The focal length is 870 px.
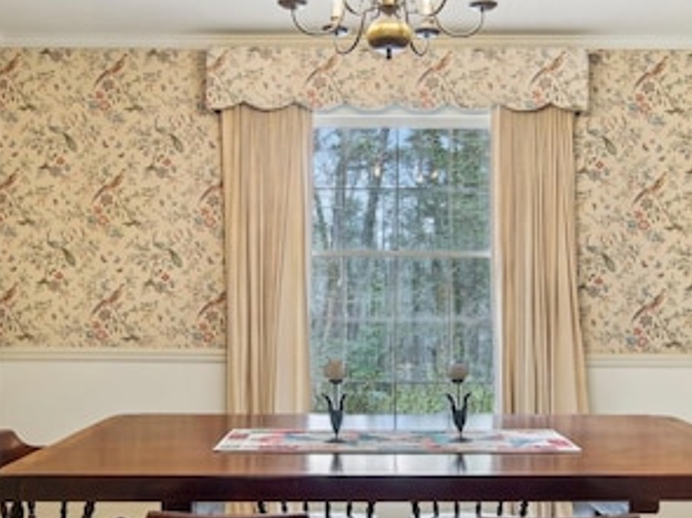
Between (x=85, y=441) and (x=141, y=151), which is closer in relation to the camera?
(x=85, y=441)

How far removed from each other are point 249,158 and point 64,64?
111 centimetres

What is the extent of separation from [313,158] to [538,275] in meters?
1.32

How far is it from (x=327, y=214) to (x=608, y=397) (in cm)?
175

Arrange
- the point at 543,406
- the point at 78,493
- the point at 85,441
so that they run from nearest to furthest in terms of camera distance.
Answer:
the point at 78,493 < the point at 85,441 < the point at 543,406

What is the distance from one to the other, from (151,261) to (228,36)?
1235 millimetres

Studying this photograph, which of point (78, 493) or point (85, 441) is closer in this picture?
point (78, 493)

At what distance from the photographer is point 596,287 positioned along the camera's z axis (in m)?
4.46

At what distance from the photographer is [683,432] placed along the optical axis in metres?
2.79

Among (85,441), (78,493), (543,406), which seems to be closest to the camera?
(78,493)

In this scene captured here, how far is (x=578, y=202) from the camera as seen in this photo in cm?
447

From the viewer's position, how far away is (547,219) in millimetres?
4415

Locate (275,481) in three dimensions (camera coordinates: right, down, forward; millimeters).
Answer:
(-173, 553, 2157)

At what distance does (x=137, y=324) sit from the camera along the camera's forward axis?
4568 millimetres

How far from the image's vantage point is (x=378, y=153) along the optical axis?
184 inches

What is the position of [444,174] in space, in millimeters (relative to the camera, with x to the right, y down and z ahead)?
(532, -452, 4661)

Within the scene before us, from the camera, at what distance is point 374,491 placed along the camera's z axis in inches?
84.7

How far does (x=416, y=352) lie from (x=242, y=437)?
201cm

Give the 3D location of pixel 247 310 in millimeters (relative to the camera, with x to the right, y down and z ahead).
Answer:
(-496, 264, 4445)

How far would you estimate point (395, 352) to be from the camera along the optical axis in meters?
4.61

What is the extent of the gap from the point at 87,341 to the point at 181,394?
567 millimetres

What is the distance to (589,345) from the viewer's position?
14.5 feet
